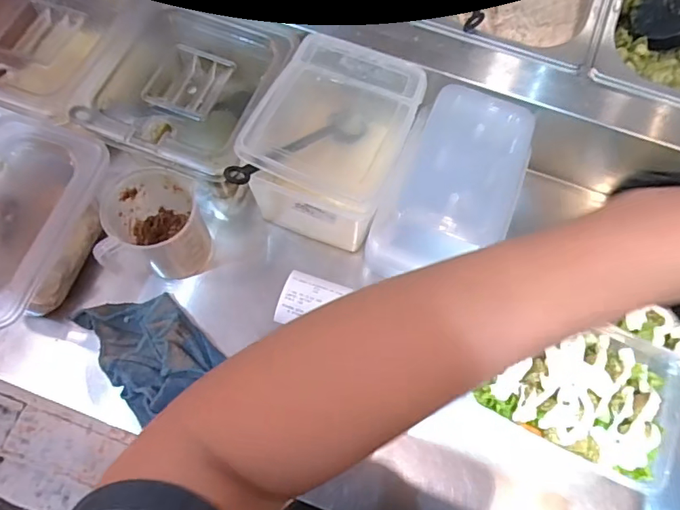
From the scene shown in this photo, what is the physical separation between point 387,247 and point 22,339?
355mm

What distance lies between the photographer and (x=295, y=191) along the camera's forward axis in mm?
421

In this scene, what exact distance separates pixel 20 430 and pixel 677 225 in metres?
1.33

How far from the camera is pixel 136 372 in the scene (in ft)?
1.44

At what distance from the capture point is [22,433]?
1136mm

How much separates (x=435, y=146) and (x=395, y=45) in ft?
0.36

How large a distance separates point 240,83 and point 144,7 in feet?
0.38

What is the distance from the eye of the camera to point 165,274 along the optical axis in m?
0.50

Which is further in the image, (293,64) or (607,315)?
(293,64)

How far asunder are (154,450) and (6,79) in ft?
1.37

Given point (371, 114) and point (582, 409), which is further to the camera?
point (371, 114)

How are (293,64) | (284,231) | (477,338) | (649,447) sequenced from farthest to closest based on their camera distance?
(284,231) > (293,64) > (649,447) > (477,338)

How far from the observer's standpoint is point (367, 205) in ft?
1.43

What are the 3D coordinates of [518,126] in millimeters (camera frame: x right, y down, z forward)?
(153, -110, 431)

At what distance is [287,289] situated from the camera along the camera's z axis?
1.578ft

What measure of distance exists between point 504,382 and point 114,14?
1.676 feet

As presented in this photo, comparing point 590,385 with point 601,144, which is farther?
point 601,144

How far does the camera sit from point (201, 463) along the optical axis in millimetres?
192

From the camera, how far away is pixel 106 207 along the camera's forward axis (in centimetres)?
44.0

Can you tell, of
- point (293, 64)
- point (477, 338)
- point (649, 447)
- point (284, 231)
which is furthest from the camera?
point (284, 231)

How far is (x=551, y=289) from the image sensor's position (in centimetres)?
18.4

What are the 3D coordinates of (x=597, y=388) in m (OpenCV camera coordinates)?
(0.214, 0.111, 0.418)

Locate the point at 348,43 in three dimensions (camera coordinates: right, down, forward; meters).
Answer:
(0.008, -0.195, 0.467)
